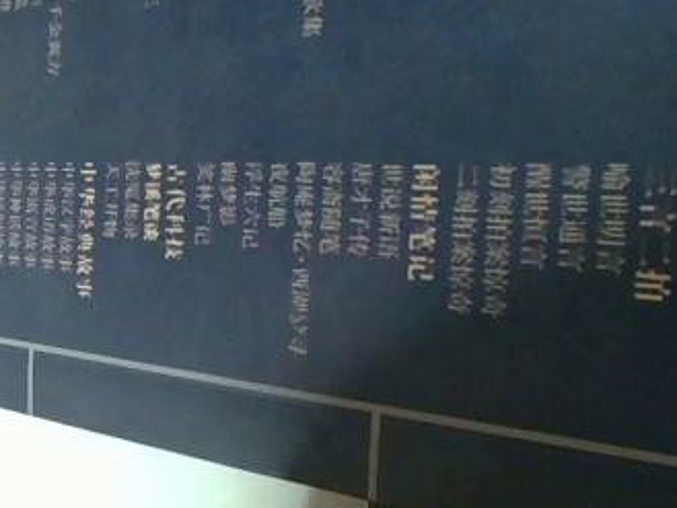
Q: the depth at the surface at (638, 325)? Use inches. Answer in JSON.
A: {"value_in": 2.8}
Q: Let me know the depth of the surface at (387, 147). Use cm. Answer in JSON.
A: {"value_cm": 8.0}
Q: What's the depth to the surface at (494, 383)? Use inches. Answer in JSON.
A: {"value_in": 3.1}
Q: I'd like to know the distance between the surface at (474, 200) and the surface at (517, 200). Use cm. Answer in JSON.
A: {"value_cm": 0.4}
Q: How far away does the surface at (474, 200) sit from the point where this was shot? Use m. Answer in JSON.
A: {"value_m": 0.078}
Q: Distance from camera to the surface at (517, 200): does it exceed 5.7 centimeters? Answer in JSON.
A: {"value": true}
